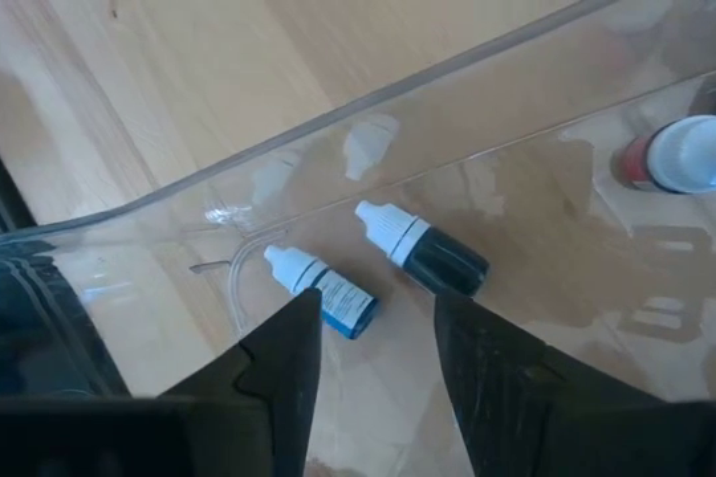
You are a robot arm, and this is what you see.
For the fingertips to be even with the small dark dropper bottle seen at 435,259, the arm must advance 3.0 centimeters.
Taken left-right from the claw, the white cap seen at 397,229 is located 0.7 centimeters right.
With respect to the gripper tips, the lateral displacement of the small dark dropper bottle seen at 435,259 is 1.8 centimeters right.
From the end effector fingertips to the tiny dark food coloring bottle seen at 302,272 it is 5.5 centimeters.
The up/down offset of the small dark dropper bottle seen at 435,259 from the tool axis, in the tool frame, is 0.1 centimeters up.
